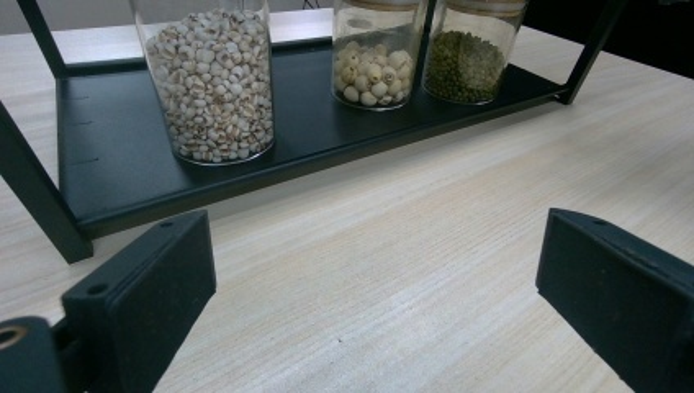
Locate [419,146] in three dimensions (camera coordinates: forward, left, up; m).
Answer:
(0.280, -0.057, 0.040)

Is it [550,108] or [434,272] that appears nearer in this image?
[434,272]

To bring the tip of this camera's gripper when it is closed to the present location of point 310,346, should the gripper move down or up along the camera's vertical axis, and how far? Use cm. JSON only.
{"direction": "down", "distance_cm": 5.6}

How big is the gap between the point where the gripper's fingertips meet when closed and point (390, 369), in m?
0.07

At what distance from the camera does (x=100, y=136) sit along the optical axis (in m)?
0.24

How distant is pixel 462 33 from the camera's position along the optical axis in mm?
292

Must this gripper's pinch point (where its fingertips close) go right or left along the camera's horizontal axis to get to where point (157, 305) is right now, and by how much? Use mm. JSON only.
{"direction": "left", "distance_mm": 47}

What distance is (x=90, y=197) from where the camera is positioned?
0.20m

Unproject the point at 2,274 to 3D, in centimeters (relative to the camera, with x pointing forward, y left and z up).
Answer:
(16.9, 16.5, -3.7)

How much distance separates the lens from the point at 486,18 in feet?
0.92

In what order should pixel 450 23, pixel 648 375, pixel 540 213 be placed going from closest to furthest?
pixel 648 375, pixel 540 213, pixel 450 23

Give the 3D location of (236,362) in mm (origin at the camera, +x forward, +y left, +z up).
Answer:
(145, 45, -68)

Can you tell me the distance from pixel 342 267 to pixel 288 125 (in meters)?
0.14

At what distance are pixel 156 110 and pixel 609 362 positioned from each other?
0.30 m

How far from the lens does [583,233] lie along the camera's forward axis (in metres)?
0.08

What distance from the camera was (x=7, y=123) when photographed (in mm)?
133

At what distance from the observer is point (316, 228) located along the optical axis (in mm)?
205

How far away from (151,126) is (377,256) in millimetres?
190

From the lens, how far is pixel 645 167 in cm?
27.8

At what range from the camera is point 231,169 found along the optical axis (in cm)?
22.5

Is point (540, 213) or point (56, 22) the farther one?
point (56, 22)

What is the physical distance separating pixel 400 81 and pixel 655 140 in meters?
0.24

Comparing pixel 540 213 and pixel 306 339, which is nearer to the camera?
pixel 306 339

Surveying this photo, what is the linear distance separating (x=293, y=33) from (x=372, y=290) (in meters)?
0.42

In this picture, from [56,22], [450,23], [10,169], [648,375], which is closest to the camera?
[648,375]

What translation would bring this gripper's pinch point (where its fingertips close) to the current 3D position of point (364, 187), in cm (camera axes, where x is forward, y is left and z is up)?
(12.3, -0.2, 1.4)

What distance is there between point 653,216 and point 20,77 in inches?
20.59
